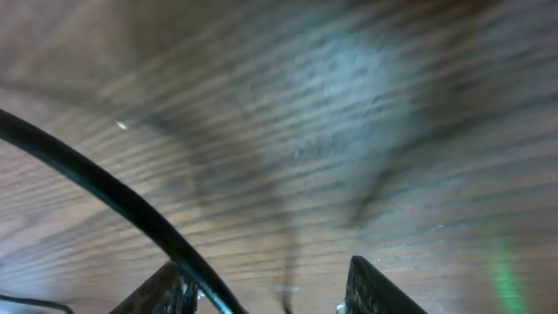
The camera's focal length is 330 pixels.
Need depth of the point at (375, 170) from the camera. Reply in plain English. Answer: Approximately 80 millimeters.
Along the viewing direction, how far away is the point at (133, 151)? Reply in plain English. Answer: Somewhere near 91 millimeters.
In this photo, does the point at (32, 62) lie less than 110 millimeters from the point the shot was taken from? Answer: Yes.
I'm trying to figure out if the point at (297, 126) or the point at (4, 222) is closer to the camera. Which? Reply in plain English. Answer: Looks like the point at (297, 126).
Between the point at (23, 201) and the point at (32, 62), how far is it? Reply in plain English. Answer: Just about 97 millimeters.
